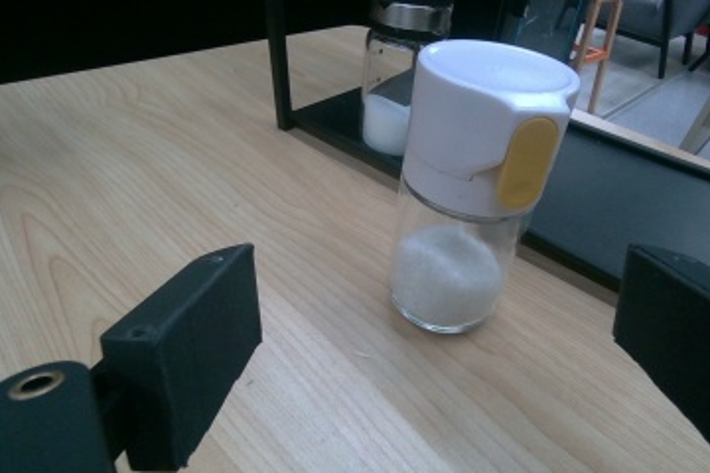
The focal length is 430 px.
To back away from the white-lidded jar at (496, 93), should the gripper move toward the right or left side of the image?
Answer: left
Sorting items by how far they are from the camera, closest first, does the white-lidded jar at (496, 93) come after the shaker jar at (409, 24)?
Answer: no
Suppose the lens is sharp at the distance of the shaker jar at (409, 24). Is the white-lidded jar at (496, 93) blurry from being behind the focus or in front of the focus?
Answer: in front of the focus
